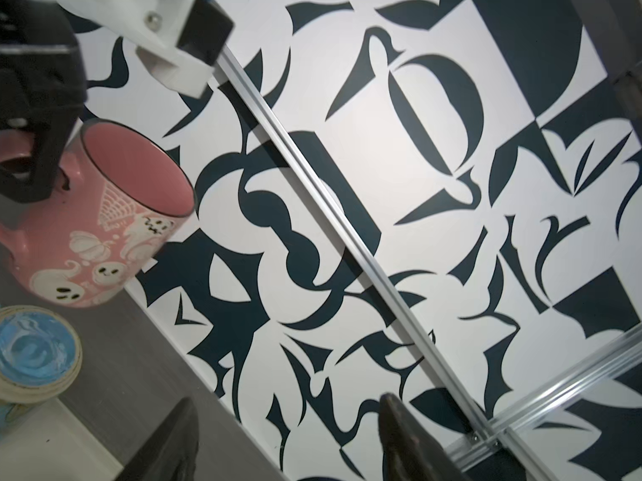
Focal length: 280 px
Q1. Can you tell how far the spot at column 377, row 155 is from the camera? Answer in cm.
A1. It's about 55.5 cm away.

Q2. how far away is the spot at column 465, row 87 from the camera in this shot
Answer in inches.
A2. Approximately 21.5 in.

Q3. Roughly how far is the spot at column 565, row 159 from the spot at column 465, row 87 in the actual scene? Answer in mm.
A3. It's about 229 mm.

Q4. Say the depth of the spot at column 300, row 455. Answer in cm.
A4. 64.4 cm.

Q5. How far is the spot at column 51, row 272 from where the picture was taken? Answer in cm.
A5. Close to 18.0 cm.

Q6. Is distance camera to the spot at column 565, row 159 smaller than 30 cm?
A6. no

